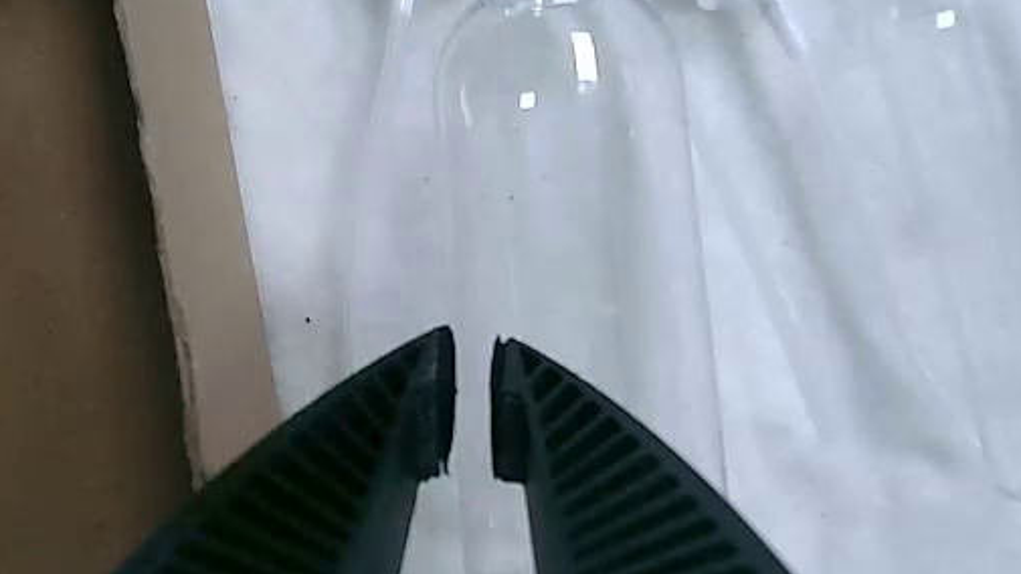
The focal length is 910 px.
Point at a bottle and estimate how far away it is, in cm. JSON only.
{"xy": [559, 87], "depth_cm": 17.8}
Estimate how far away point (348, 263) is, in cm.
17.9
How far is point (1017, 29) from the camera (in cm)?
17.6
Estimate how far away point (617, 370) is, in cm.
17.2
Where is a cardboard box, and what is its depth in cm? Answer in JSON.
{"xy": [27, 389], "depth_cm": 17.8}
